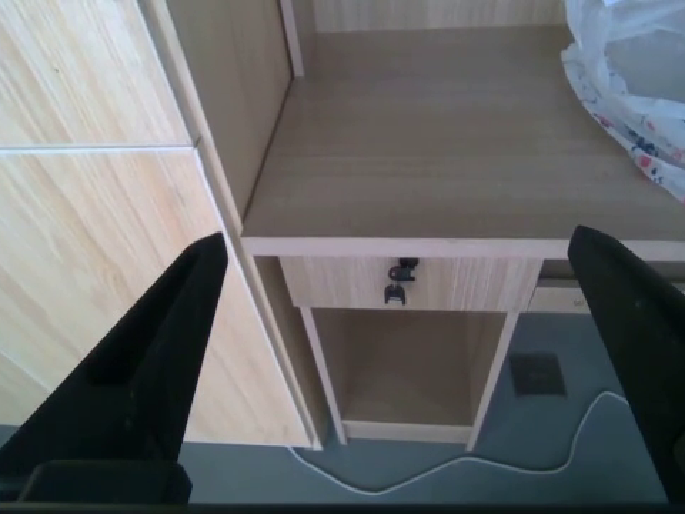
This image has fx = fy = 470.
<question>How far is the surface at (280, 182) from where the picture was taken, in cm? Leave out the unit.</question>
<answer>53.6</answer>
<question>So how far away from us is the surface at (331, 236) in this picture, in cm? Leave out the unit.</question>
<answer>47.4</answer>
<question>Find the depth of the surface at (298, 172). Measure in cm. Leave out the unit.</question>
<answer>54.5</answer>
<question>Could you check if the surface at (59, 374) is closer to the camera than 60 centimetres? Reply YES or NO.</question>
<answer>NO</answer>
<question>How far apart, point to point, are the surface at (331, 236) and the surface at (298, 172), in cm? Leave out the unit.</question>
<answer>11.2</answer>
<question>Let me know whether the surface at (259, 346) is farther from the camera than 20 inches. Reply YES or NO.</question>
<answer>YES</answer>
